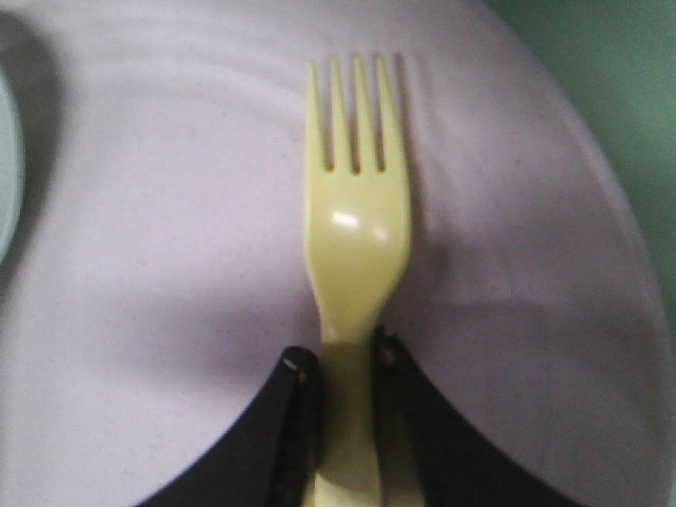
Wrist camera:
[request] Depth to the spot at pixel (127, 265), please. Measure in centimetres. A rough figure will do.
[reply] 13 cm.
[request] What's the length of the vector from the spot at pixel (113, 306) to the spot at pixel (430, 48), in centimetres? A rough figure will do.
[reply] Best guess: 10 cm.
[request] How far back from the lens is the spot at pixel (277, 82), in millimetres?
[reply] The depth is 121 mm.
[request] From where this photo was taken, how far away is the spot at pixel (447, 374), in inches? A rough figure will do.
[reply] Estimated at 5 in.
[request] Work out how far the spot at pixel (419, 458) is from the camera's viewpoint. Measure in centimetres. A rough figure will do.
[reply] About 7 cm.
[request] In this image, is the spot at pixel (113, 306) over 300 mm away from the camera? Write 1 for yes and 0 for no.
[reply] 0
